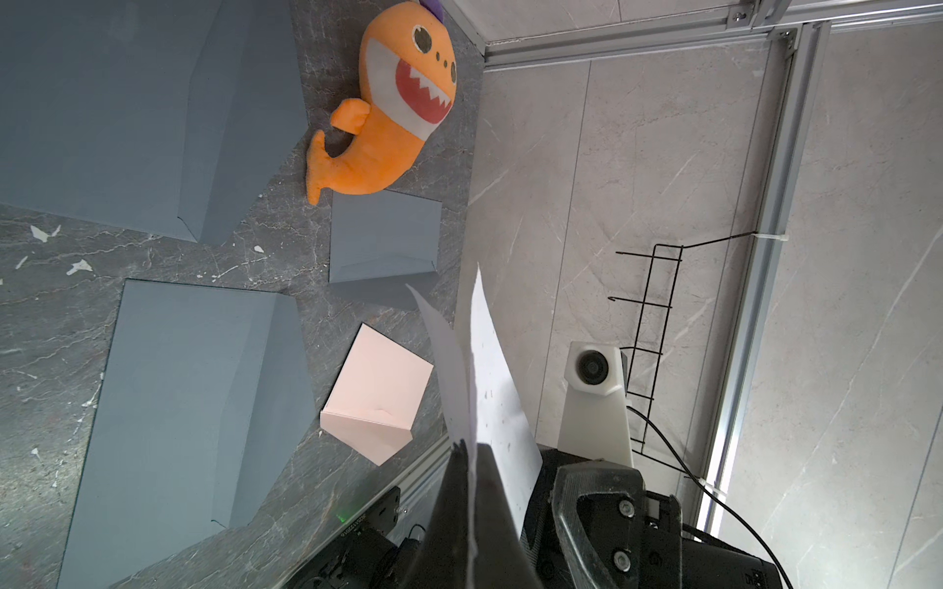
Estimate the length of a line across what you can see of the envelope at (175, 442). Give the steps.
Physical size ≈ 17.1 cm
Edge pixels: (93, 425), (284, 466)
Size in pixels = √((284 - 93)² + (466 - 425)²) = 195 px
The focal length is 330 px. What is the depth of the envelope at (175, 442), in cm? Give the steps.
Depth = focal length × physical size / size in pixels = 330 × 17.1 / 195 = 28.9 cm
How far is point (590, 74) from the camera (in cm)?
60.2
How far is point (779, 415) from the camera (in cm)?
49.5
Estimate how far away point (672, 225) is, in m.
0.552
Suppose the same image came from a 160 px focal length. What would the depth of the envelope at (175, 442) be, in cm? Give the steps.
Depth = focal length × physical size / size in pixels = 160 × 17.1 / 195 = 14.0 cm
